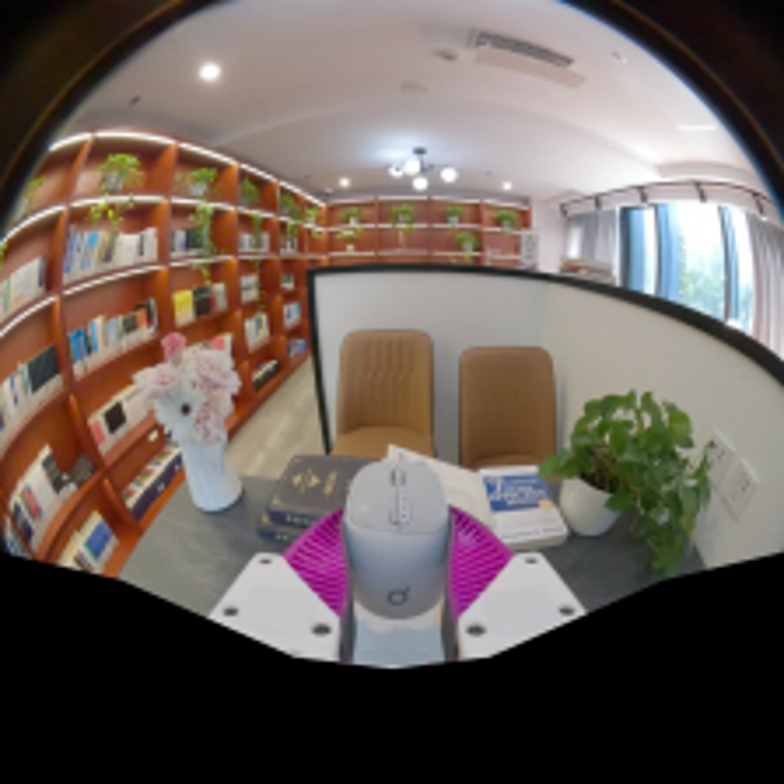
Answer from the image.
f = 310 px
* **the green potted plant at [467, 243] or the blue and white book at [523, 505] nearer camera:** blue and white book
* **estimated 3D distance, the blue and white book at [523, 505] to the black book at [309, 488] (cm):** 40.4
